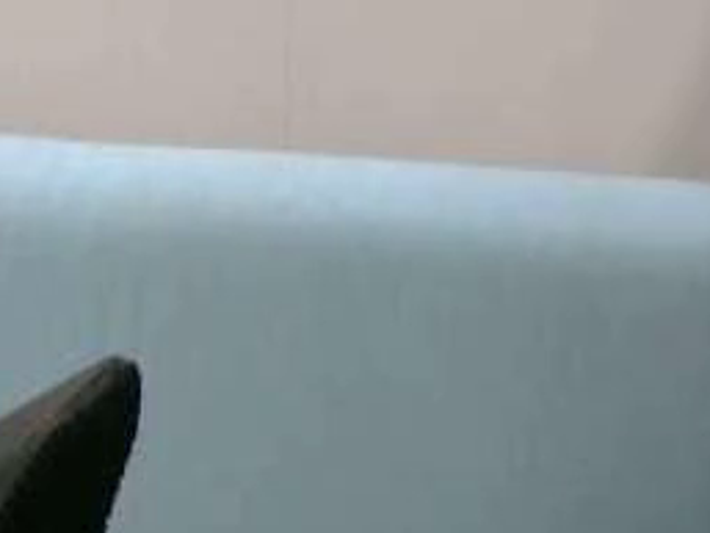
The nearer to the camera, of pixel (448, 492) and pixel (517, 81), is pixel (448, 492).
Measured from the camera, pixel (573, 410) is 0.37 m away.
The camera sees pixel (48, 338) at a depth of 0.35 m.
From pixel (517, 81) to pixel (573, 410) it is 0.19 m.
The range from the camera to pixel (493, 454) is 0.37 m.
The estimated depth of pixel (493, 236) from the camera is 0.36 m.
